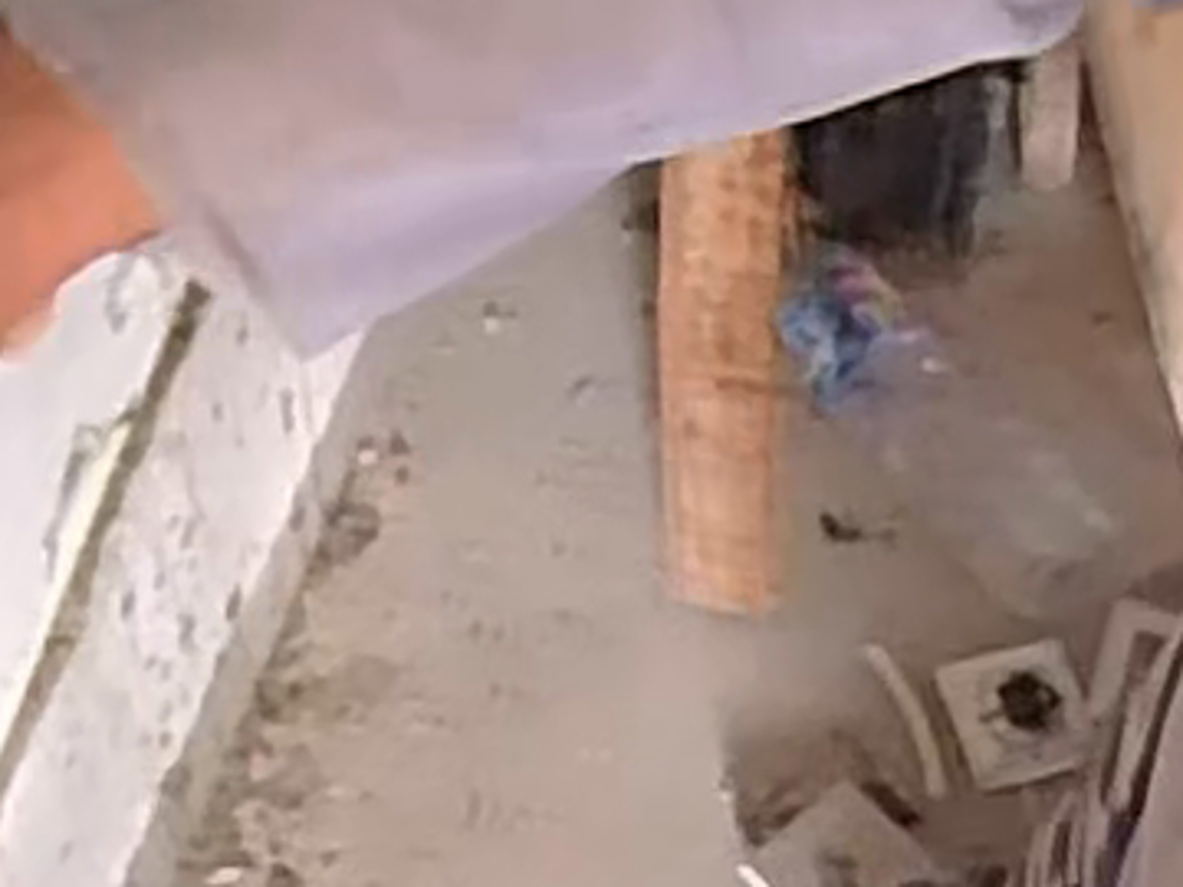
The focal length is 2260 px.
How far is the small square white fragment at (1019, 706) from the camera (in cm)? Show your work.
Opposite edges: (994, 650), (1042, 783)
Real size ≈ 8.8 cm
Size in the image = sqrt((1042 - 994)^2 + (783 - 650)^2) = 141 px
Depth = focal length * real size / size in the image = 2260 * 8.8 / 141 = 141.0 cm
